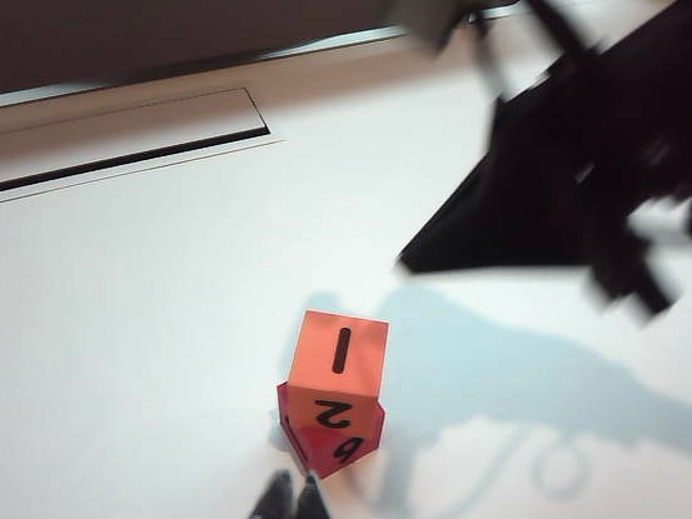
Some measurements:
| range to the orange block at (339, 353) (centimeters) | 32 |
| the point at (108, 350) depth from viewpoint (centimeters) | 43 |
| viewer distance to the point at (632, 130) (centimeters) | 20 |
